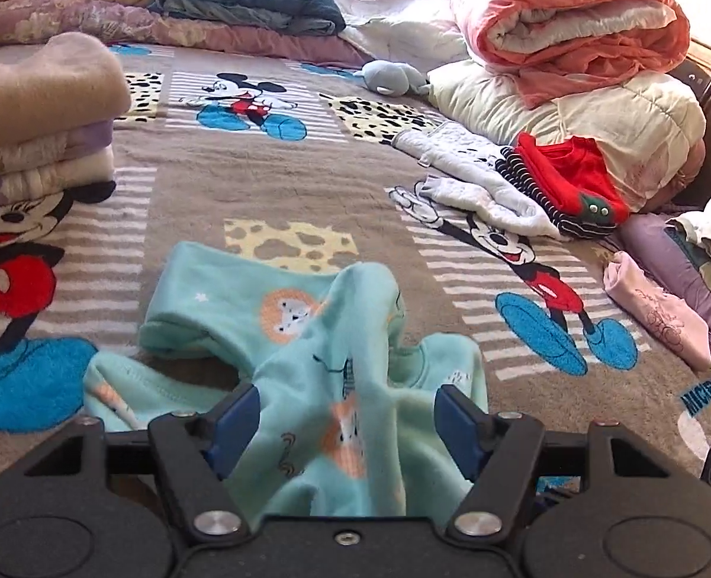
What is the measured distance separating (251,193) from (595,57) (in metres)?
0.812

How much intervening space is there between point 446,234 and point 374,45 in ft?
3.055

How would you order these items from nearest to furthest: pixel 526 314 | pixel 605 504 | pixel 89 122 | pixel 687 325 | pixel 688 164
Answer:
pixel 605 504 < pixel 89 122 < pixel 526 314 < pixel 687 325 < pixel 688 164

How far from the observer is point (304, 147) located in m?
0.629

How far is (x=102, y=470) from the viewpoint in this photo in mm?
68

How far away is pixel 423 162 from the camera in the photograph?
71.2 cm

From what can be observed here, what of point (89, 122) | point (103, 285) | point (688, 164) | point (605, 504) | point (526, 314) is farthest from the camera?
point (688, 164)

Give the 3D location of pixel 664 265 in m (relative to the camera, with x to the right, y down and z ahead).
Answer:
(0.565, -0.044, 0.663)

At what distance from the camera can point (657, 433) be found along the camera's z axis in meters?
0.367

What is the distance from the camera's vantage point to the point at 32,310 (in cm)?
27.2

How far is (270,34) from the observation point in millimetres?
1086

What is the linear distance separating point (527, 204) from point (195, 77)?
0.687 meters

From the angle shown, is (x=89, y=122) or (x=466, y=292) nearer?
(x=89, y=122)

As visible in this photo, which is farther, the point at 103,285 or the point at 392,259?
the point at 392,259

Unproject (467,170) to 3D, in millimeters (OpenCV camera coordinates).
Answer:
(183, -192, 684)

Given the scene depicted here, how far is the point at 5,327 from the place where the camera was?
0.825ft

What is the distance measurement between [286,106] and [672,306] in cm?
74.8

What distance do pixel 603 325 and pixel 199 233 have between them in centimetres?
48.6

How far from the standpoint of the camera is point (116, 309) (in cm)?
30.3

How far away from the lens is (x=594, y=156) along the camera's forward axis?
28.36 inches

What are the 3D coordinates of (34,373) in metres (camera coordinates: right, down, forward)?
(-0.217, 0.057, 0.237)

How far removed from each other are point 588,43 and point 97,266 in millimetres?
1008

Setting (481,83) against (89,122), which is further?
(481,83)
